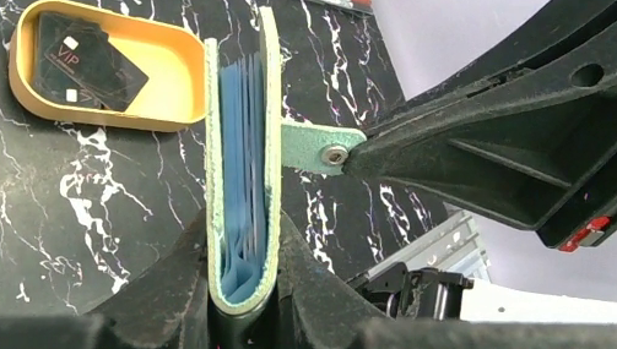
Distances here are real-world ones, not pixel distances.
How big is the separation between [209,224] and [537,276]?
0.802 meters

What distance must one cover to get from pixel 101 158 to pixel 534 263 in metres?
0.634

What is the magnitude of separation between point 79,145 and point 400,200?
0.454m

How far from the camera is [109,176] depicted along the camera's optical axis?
0.481m

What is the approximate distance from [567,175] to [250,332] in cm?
14.3

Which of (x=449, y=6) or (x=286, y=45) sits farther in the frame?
(x=449, y=6)

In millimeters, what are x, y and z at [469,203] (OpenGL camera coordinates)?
(59, -11, -203)

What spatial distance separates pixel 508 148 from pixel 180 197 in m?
0.389

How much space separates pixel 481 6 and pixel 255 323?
727mm

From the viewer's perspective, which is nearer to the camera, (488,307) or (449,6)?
(488,307)

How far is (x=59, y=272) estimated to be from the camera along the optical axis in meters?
0.434

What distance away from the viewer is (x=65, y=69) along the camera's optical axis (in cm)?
44.3

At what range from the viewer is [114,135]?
0.493m

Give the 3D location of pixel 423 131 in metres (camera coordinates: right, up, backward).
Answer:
(0.038, 0.015, -0.183)

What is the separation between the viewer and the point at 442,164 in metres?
0.196

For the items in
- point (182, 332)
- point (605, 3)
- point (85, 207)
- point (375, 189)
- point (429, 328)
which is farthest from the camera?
point (375, 189)

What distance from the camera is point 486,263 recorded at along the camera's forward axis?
86.5 centimetres

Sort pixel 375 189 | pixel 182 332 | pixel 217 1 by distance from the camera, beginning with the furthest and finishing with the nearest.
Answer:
1. pixel 375 189
2. pixel 217 1
3. pixel 182 332

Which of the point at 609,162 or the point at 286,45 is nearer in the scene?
the point at 609,162

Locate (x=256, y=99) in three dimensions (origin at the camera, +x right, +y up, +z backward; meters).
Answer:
(-0.012, 0.017, -0.117)

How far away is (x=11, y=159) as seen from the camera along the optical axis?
0.424m

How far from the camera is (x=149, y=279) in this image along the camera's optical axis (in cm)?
9.1

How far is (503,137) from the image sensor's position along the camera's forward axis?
0.193 m
